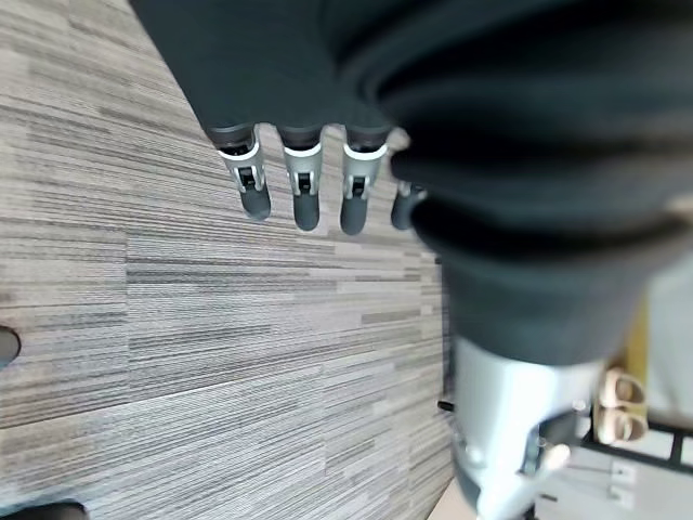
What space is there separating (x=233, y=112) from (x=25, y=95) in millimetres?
608

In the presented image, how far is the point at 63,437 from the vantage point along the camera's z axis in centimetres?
49.4

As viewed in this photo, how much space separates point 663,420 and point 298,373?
3.402 ft

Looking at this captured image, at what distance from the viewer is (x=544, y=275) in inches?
2.47

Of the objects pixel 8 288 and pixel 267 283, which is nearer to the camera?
pixel 8 288

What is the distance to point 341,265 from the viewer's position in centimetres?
88.2

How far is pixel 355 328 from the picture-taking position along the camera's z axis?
91.9 cm

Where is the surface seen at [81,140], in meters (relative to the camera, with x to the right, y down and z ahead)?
(-0.411, -0.214, 0.505)

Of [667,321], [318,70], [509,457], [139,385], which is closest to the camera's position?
[318,70]

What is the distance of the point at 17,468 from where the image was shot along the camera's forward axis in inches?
18.00

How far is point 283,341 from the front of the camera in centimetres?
76.3

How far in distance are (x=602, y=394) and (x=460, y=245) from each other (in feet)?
3.560

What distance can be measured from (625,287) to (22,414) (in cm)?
67.7

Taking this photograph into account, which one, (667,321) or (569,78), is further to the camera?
(667,321)

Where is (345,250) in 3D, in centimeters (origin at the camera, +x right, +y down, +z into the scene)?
(-2.1, -8.1, 89.0)

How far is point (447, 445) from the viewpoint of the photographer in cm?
124.4

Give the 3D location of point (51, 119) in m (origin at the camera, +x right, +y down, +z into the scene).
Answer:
(-0.437, -0.234, 0.479)

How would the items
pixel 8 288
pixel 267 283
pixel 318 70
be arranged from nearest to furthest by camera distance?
pixel 318 70, pixel 8 288, pixel 267 283

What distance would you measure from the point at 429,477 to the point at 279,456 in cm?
64.4

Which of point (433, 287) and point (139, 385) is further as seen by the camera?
point (433, 287)

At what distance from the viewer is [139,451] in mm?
566

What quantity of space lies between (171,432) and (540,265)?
0.704 m

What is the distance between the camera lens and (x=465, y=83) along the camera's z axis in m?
0.049
